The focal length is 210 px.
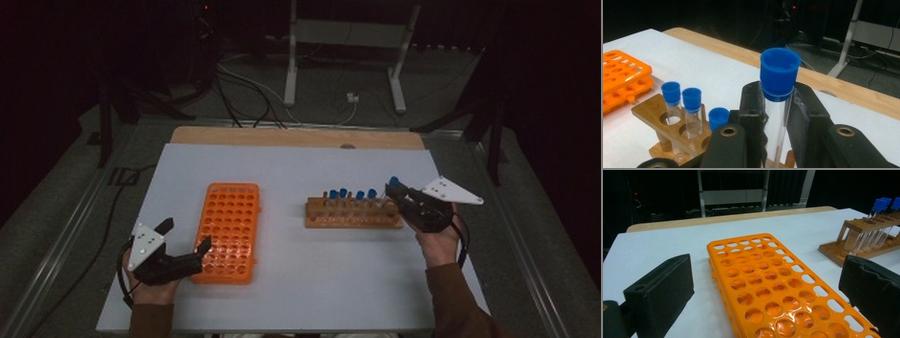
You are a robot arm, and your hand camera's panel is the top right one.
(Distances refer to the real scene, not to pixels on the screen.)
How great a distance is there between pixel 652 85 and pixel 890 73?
6.039ft

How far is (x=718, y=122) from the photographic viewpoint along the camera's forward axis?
0.501 feet

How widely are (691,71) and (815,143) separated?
0.407 meters

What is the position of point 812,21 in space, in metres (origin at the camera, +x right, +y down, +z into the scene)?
(0.528, -0.540, 1.796)

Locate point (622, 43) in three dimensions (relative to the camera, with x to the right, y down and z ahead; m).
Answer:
(-0.343, -0.108, 0.556)

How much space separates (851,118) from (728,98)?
0.211 meters

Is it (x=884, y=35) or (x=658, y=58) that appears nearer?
(x=658, y=58)

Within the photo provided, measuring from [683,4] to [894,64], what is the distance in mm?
1820

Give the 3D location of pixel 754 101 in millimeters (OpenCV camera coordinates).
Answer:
(1, 7, 80)

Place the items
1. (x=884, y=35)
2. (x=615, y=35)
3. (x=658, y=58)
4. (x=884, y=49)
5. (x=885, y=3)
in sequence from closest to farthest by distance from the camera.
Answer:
1. (x=658, y=58)
2. (x=615, y=35)
3. (x=884, y=35)
4. (x=885, y=3)
5. (x=884, y=49)

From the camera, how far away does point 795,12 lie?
81.24 inches

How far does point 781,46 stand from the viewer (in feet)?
6.428

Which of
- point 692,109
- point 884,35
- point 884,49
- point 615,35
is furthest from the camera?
point 884,49

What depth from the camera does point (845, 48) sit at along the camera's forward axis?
160.6 centimetres

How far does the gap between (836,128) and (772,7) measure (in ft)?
5.127

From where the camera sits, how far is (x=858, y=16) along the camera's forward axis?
1472 mm

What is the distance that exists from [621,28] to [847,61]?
167.3 cm

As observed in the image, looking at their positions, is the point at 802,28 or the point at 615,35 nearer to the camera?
the point at 615,35

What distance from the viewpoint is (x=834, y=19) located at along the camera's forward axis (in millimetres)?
2023

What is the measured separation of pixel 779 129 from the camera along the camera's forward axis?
8.6 cm

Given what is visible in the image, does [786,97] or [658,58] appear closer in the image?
[786,97]

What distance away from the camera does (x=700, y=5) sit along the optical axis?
1.607 metres

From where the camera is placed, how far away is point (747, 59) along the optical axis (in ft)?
1.753
